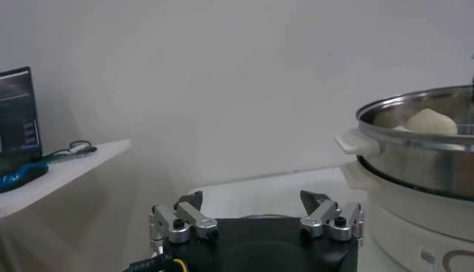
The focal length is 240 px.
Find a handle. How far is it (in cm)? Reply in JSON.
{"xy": [356, 143], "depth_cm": 34.8}
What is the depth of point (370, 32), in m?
0.623
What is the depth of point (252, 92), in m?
0.691
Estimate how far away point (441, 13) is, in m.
0.598
